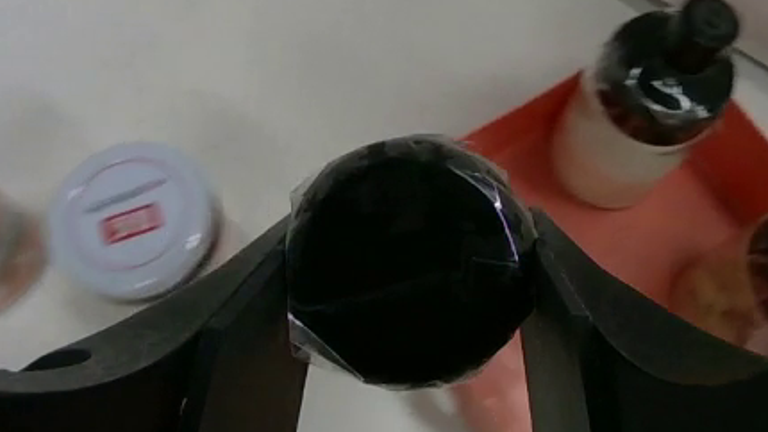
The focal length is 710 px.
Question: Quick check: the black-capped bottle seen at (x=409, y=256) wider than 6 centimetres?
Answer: No

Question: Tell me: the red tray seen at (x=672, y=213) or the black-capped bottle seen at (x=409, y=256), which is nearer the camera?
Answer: When the red tray seen at (x=672, y=213) and the black-capped bottle seen at (x=409, y=256) are compared by distance to the camera, the closer is the black-capped bottle.

